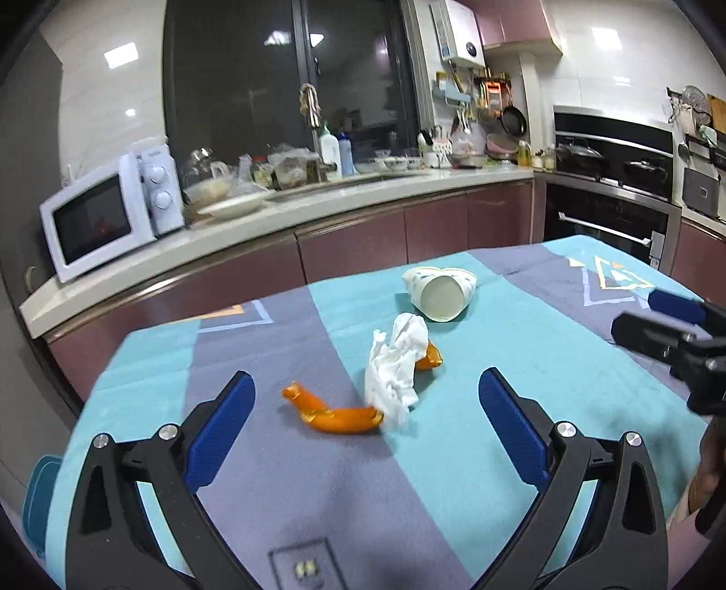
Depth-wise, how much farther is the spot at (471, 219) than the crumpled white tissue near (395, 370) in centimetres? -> About 84 cm.
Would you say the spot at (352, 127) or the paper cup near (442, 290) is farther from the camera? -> The spot at (352, 127).
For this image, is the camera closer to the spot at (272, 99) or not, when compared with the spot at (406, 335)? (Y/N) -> N.
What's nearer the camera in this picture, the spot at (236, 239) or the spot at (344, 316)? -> The spot at (344, 316).
